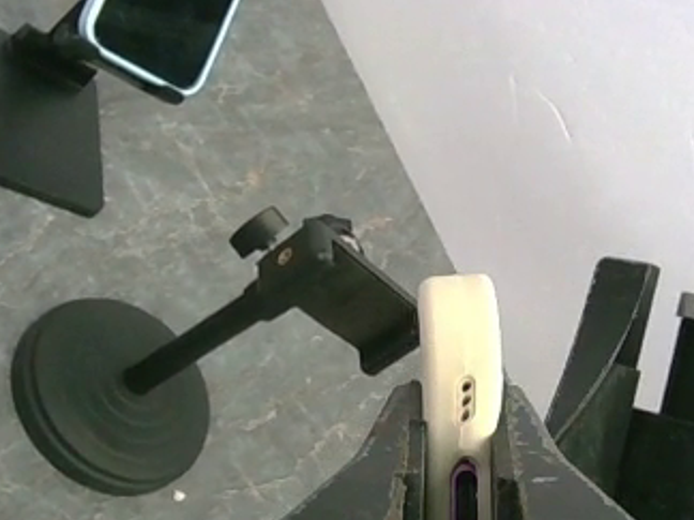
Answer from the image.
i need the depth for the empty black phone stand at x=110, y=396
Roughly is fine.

45 cm, roughly.

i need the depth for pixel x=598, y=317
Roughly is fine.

28 cm, roughly.

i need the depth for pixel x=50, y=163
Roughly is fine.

53 cm, roughly.

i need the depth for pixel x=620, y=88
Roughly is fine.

83 cm, roughly.

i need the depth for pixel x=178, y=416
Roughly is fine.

48 cm, roughly.

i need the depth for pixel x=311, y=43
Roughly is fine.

90 cm, roughly.

